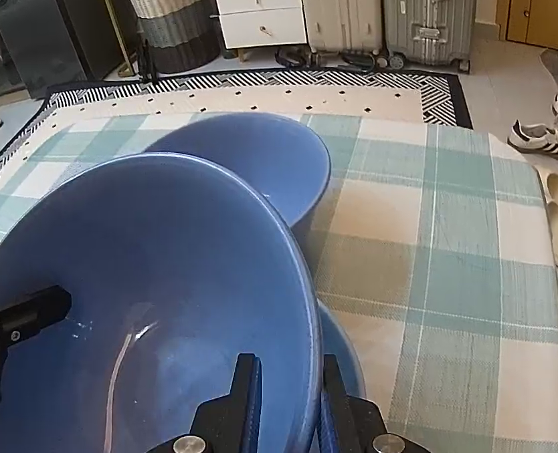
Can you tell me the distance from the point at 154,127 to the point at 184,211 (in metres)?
0.444

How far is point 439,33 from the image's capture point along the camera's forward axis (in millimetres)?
1469

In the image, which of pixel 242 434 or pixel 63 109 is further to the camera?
pixel 63 109

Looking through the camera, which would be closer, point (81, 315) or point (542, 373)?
point (81, 315)

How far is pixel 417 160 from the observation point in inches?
17.07

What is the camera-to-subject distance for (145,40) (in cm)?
190.0

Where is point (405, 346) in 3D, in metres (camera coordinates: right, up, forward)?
(0.095, -0.089, 0.289)

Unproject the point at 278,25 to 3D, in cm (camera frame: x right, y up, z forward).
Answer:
(-0.3, 88.9, 165.9)

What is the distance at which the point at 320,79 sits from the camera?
1.606 m

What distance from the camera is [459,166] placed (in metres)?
0.419

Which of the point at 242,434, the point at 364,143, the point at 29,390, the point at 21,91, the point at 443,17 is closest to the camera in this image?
the point at 242,434

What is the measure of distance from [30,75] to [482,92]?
2.407 meters

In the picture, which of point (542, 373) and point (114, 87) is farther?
point (114, 87)

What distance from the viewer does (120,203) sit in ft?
0.556

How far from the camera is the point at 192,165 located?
0.152 meters

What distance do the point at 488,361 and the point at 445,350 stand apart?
35 millimetres

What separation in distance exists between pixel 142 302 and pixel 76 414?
67 millimetres

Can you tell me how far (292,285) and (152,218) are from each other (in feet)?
0.253

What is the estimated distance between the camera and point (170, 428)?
0.167 metres

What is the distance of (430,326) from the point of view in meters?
0.296

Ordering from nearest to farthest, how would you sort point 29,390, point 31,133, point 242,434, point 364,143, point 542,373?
point 242,434 → point 29,390 → point 542,373 → point 364,143 → point 31,133

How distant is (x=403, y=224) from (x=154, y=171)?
0.885ft

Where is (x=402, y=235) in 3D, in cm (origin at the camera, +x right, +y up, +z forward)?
(11.2, -0.7, 36.4)
